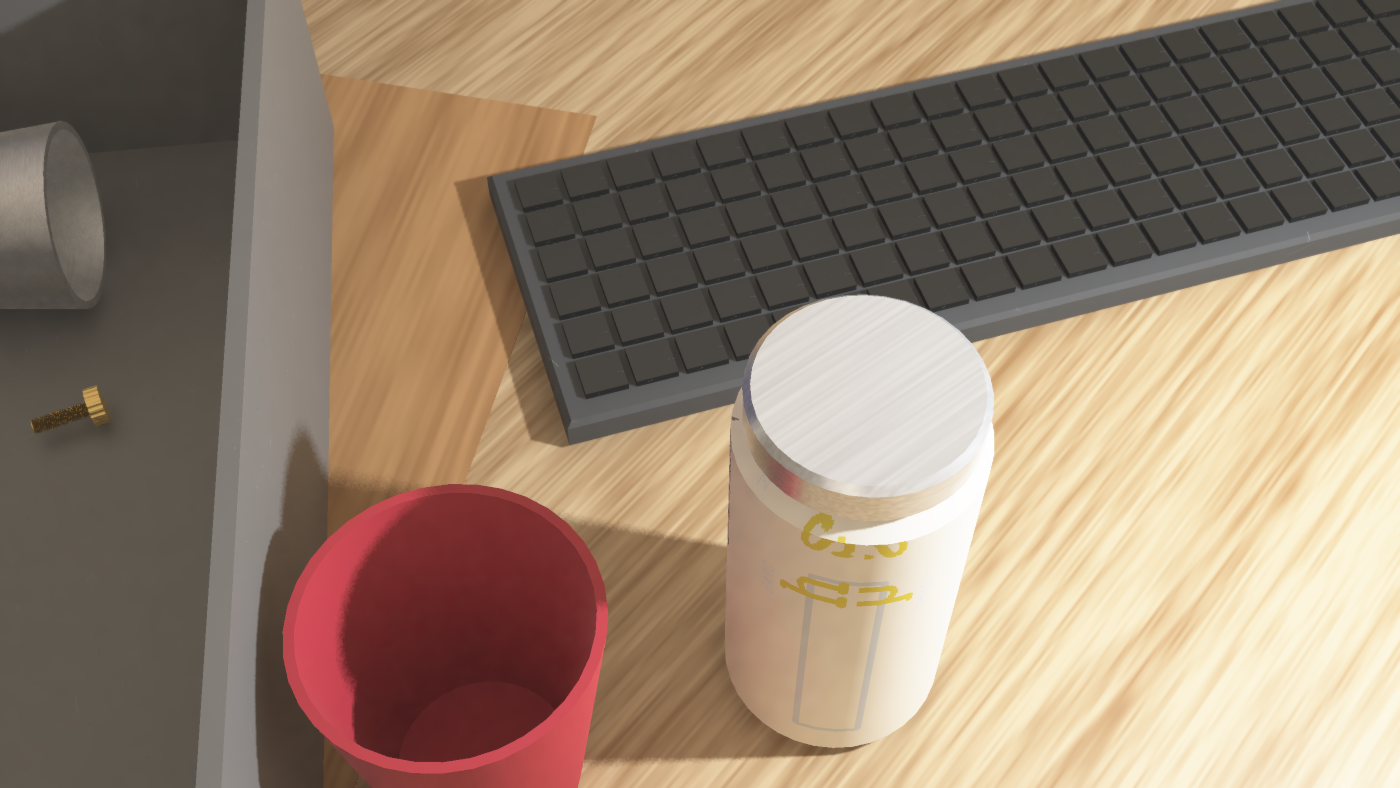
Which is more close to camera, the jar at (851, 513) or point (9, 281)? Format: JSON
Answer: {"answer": "jar at (851, 513)"}
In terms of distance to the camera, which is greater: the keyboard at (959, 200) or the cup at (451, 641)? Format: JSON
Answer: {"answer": "keyboard"}
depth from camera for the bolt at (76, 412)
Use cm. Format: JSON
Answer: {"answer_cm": 56.8}
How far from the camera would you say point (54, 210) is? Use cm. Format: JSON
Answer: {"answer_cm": 61.7}
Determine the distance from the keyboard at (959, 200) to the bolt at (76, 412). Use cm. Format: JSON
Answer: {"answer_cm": 34.1}
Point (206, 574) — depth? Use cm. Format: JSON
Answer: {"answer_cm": 53.9}
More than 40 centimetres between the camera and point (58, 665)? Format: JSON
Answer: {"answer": true}
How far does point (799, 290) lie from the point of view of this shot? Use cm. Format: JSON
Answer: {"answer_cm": 59.5}
